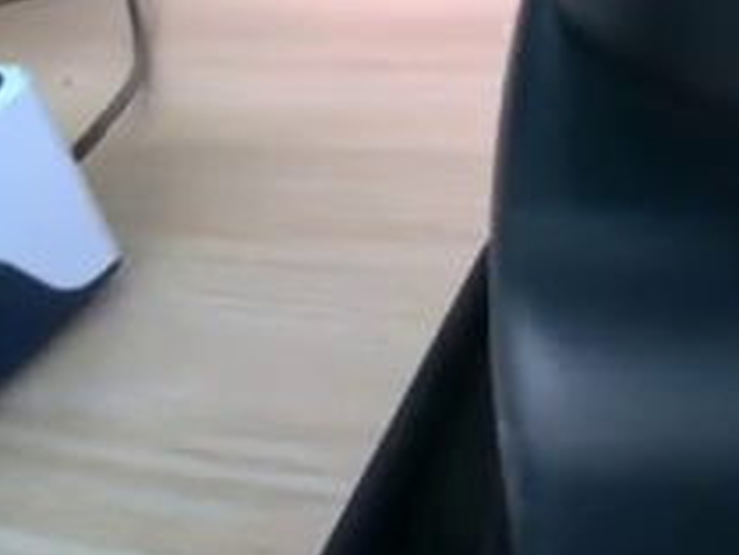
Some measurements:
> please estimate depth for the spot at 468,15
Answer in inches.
19.6 inches.
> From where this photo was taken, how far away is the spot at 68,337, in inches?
14.1 inches.
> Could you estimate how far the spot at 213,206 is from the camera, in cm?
40.7 centimeters.
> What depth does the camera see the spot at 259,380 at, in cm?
31.5 centimeters.
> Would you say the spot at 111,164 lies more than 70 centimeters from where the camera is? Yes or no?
No.
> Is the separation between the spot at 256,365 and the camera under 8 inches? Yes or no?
No.
